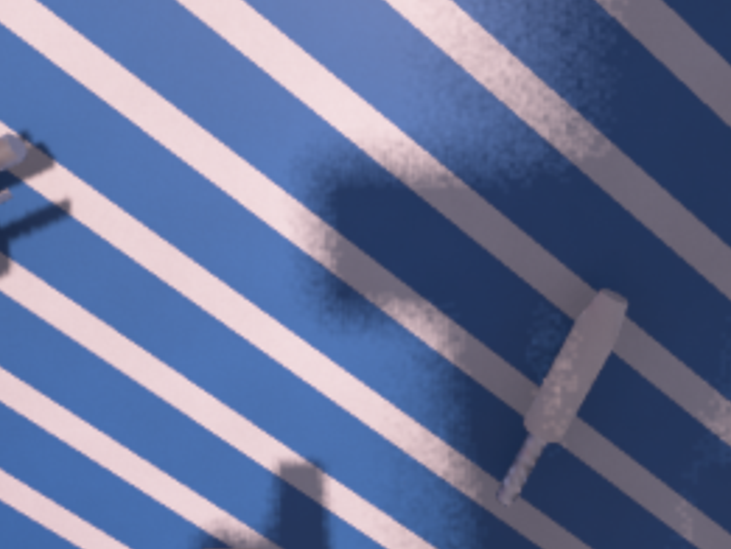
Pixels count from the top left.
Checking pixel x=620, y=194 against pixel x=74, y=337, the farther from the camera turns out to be pixel x=74, y=337.
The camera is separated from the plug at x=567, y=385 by 13.2 cm.
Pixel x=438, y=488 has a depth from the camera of 15.3 cm.
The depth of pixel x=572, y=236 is 13.1 cm.
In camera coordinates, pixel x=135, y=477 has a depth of 16.1 cm.
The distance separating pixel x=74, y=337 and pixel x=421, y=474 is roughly 7.3 cm.
